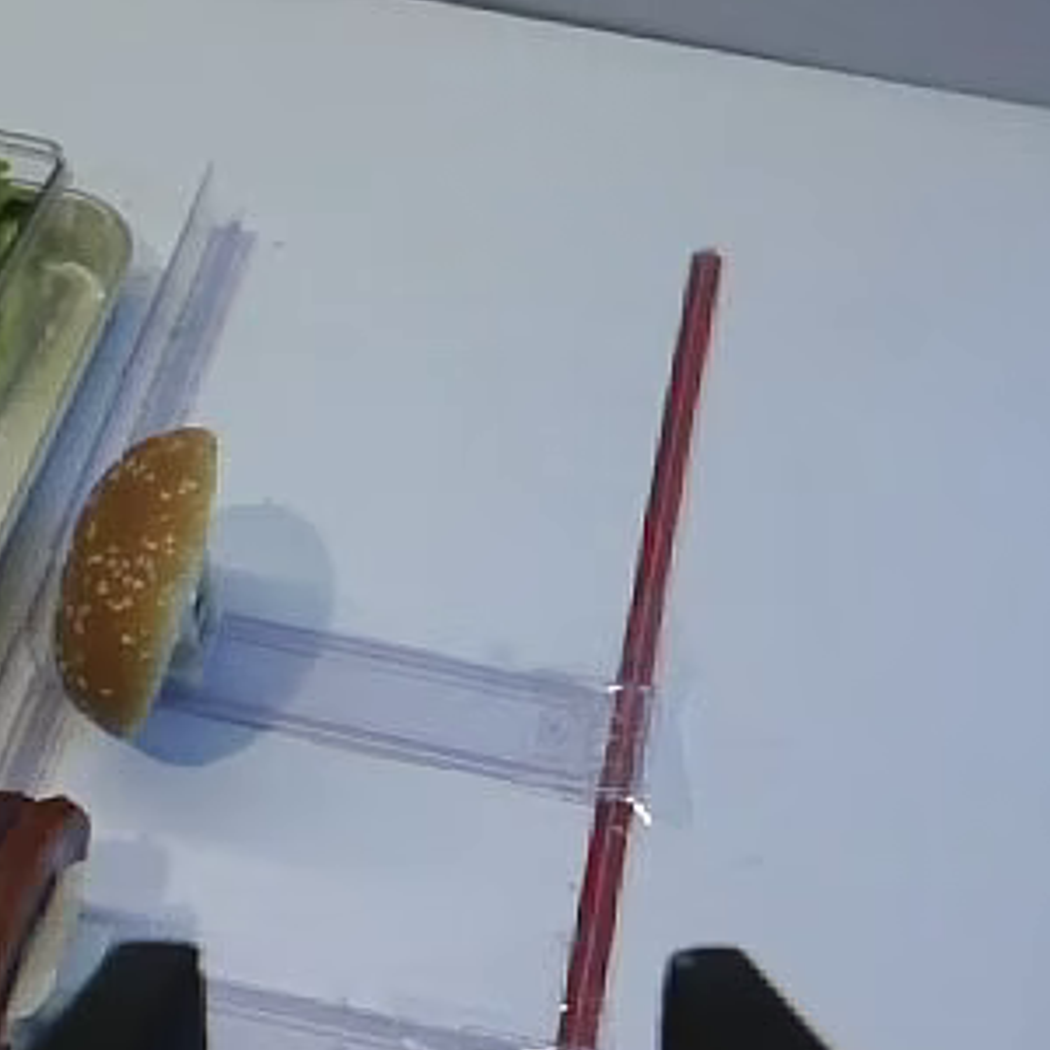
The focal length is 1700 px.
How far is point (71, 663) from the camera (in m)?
0.443
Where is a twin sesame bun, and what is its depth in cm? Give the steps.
Pixel: (141, 523)
Edges: (85, 712), (180, 427)
Size in the image = √((180 − 85)² + (712 − 427)²) = 300 px
True size ≈ 7.9 cm
Depth = focal length × true size ÷ size in the image = 1700 × 7.9 ÷ 300 = 44.8 cm
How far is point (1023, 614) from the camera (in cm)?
53.8
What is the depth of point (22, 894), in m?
0.396
